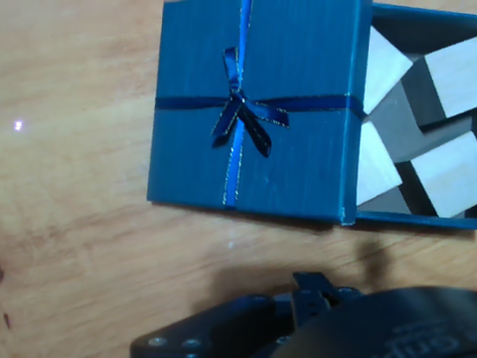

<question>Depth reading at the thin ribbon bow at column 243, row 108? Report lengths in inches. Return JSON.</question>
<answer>{"result_in": 11.2}</answer>
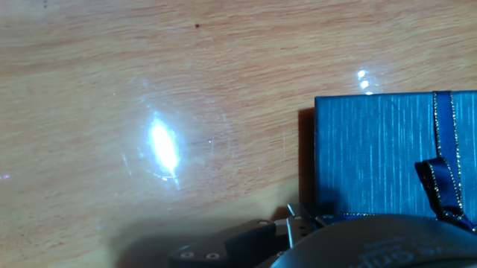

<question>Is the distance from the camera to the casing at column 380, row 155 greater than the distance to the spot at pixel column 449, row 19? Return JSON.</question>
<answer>{"result": false}</answer>
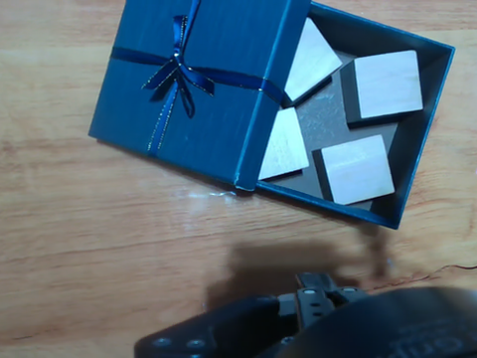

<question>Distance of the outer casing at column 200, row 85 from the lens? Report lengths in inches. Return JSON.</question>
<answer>{"result_in": 13.2}</answer>
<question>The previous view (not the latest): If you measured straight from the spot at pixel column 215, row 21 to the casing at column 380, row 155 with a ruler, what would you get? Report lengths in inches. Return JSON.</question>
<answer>{"result_in": 5.6}</answer>
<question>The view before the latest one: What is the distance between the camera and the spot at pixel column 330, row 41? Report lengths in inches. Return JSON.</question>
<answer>{"result_in": 10.2}</answer>
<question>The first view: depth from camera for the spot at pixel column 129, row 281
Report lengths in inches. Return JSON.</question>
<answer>{"result_in": 13.0}</answer>
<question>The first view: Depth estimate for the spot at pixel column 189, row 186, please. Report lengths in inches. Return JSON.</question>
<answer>{"result_in": 11.9}</answer>
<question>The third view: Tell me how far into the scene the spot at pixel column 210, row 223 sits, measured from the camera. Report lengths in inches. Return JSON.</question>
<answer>{"result_in": 16.5}</answer>
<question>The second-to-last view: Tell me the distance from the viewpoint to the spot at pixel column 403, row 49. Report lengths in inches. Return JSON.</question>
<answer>{"result_in": 10.8}</answer>
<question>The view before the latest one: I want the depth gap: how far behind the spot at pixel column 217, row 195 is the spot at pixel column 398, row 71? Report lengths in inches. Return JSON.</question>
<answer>{"result_in": 1.9}</answer>
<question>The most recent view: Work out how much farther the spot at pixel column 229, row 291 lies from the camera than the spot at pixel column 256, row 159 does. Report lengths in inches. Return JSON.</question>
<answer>{"result_in": 3.5}</answer>
